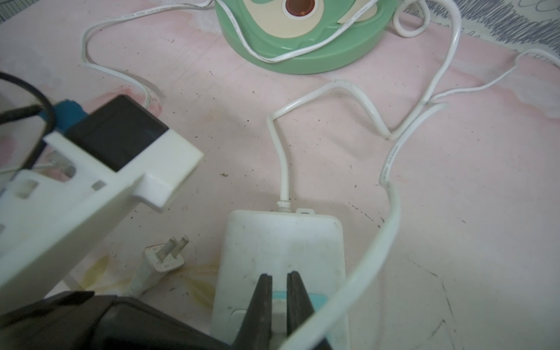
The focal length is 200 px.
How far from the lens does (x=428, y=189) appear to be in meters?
0.174

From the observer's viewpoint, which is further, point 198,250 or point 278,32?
point 278,32

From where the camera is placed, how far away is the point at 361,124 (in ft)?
0.650

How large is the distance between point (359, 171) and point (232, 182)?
0.382ft

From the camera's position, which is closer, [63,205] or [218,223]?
[63,205]

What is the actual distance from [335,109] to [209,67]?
152 millimetres

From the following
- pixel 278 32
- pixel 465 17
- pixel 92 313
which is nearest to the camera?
pixel 92 313

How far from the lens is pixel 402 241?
15.8 centimetres

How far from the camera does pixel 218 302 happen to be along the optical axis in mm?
119

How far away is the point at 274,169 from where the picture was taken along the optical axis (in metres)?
0.180

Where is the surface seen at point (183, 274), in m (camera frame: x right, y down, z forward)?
(-0.071, 0.072, 0.150)

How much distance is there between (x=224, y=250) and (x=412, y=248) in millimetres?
145

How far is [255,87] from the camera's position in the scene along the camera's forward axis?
8.59 inches

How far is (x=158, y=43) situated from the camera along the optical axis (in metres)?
0.248

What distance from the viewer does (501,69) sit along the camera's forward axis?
0.229 meters

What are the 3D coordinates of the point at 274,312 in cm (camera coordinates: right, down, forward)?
(-0.1, 7.3, 10.9)

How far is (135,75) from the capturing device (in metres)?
0.227

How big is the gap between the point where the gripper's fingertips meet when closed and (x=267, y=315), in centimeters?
2.4

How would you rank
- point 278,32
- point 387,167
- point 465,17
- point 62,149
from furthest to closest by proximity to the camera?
1. point 465,17
2. point 278,32
3. point 387,167
4. point 62,149

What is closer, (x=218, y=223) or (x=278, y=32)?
(x=218, y=223)

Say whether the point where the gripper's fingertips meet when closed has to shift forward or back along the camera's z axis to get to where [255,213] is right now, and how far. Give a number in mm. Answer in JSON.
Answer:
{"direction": "forward", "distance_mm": 43}

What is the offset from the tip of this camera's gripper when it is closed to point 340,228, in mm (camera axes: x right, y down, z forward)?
(43, -15, 40)

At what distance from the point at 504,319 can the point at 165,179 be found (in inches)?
9.44

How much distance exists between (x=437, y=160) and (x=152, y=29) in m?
0.363

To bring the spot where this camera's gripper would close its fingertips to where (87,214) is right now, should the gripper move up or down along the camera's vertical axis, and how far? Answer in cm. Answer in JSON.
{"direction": "up", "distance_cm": 3.5}

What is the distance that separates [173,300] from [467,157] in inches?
10.96

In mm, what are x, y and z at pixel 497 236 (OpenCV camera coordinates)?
(180, 48, 160)
